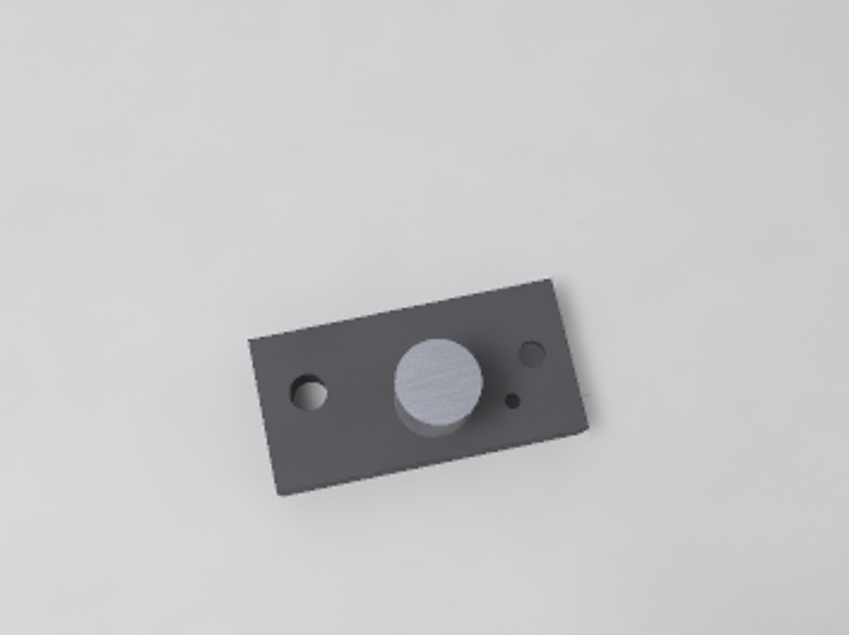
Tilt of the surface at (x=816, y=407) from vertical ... 90 deg
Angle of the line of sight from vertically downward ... 14 deg
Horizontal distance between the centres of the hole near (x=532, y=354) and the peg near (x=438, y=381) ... 4 centimetres
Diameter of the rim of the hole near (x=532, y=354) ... 1 centimetre
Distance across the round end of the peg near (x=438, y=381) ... 3 centimetres
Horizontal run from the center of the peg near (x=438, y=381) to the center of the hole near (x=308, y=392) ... 4 centimetres
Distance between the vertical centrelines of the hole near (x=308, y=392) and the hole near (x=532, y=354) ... 8 centimetres
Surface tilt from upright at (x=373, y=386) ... 90 deg
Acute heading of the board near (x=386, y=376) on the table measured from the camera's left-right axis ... 12 deg
